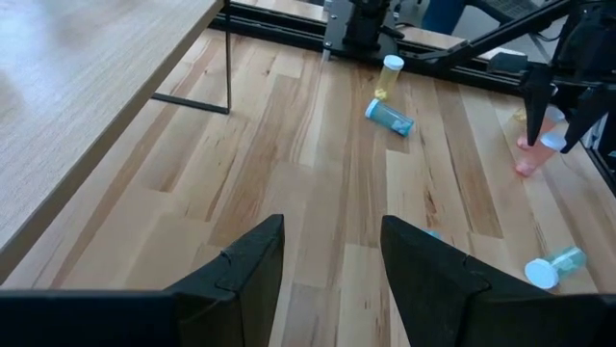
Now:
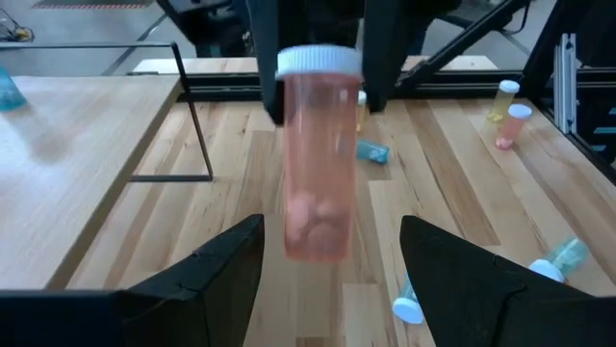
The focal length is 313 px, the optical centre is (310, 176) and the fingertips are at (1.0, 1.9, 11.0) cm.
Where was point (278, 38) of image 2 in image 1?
out of view
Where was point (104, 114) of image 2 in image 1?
[138, 9]
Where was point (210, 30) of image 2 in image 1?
out of view
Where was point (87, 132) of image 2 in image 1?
[117, 25]
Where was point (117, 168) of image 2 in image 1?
[144, 77]
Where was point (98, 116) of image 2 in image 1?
[133, 10]
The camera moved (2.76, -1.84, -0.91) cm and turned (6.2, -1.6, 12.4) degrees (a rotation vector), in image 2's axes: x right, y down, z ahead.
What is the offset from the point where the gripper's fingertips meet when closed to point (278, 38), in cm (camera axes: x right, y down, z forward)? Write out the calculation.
Match in image 1: out of view, so can't triangulate
Depth by eye ~ 11.6 cm
Right of the camera = (x - centre x) * depth / focal length = (278 - 310) * 11.6 / 313 = -1.2 cm
Down from the camera = (y - centre y) * depth / focal length = (38 - 176) * 11.6 / 313 = -5.1 cm
Offset = (right, down, depth) - fingertips = (-1.2, -5.1, 11.6) - (1.0, 1.9, 11.0) = (-2.2, -7.0, 0.6) cm
Between the fingers? no
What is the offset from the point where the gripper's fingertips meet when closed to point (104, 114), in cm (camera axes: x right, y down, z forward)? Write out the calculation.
Match in image 1: (138, 9)
Lens distortion: small
With the camera's turn undone = (138, 9) rotated by (-6.2, 1.6, -12.4) degrees = (130, 89)
Disparity in x = 130 - 104 = 26 px
Pixels from centre = 130 - 310 = -180 px
Depth = (focal length * move right - pixels from centre * move ahead) / disparity = (313 * 2.76 - (-180) * (-0.91)) / 26 = (863.88 - 163.8) / 26 = 700.08 / 26 = 26.9 cm
Right of the camera ~ -17.9 cm
Down from the camera ~ -5.4 cm
Offset = (right, down, depth) - fingertips = (-17.9, -5.4, 26.9) - (1.0, 1.9, 11.0) = (-18.9, -7.3, 15.9) cm
Between the fingers? no
